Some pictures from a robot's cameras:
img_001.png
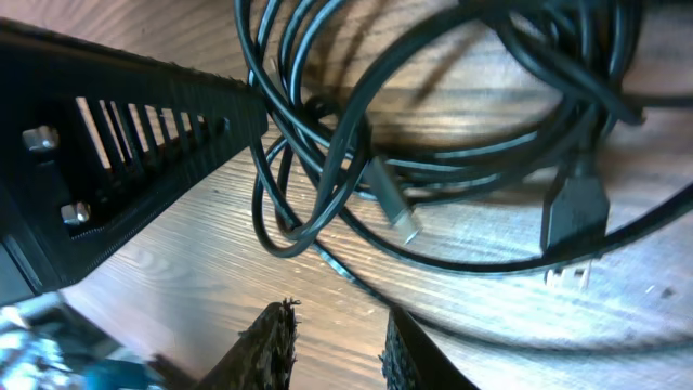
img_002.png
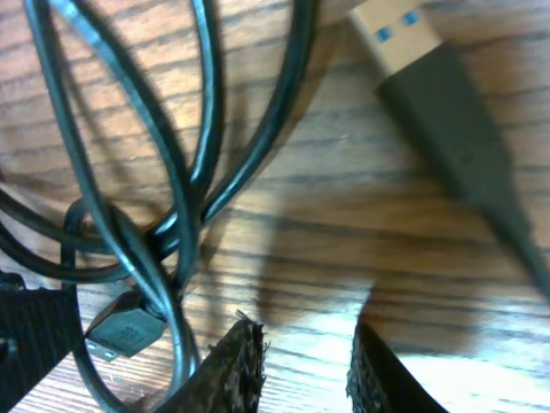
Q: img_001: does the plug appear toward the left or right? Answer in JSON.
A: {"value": "right"}
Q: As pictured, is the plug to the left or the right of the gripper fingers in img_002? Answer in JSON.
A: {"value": "left"}
